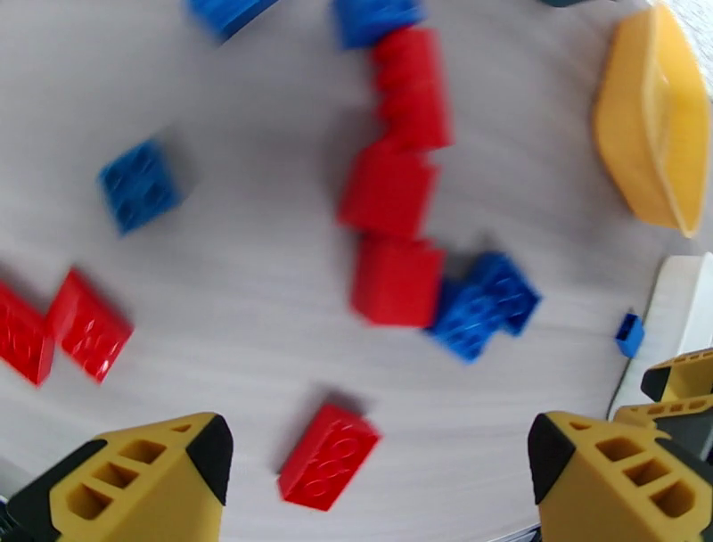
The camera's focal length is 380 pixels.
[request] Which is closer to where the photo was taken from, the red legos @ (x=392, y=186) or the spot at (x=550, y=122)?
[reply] the red legos @ (x=392, y=186)
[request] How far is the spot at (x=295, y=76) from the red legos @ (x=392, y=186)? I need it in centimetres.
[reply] approximately 7.9 centimetres
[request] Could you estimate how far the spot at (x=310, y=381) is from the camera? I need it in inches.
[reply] approximately 7.7 inches
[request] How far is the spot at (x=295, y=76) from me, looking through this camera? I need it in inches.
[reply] approximately 6.7 inches
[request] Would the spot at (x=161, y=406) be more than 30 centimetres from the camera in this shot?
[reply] no
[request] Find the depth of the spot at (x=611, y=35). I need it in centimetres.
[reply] approximately 27.4 centimetres
